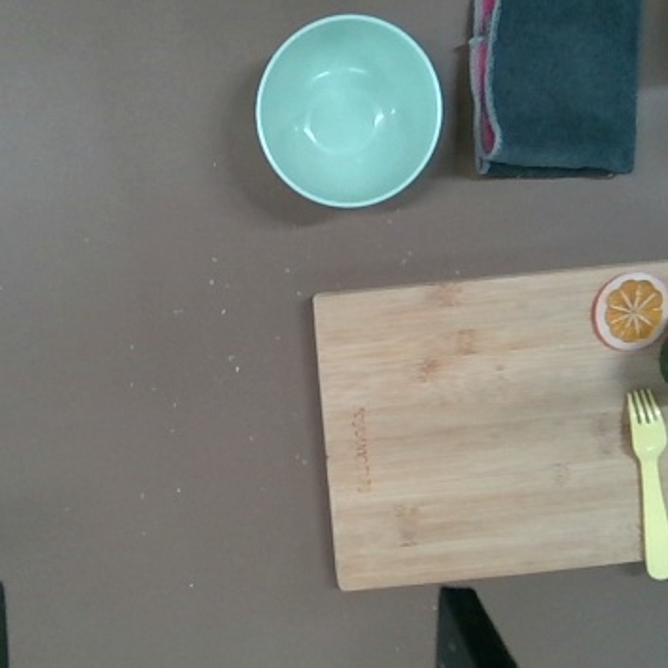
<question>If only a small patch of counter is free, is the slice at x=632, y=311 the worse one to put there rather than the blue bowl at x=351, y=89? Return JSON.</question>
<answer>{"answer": "no"}</answer>
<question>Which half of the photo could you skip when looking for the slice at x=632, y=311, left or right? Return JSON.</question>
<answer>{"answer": "left"}</answer>
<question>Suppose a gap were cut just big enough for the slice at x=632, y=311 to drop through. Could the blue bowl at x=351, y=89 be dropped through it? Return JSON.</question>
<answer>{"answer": "no"}</answer>
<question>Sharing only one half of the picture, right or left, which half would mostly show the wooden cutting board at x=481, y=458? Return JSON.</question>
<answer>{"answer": "right"}</answer>
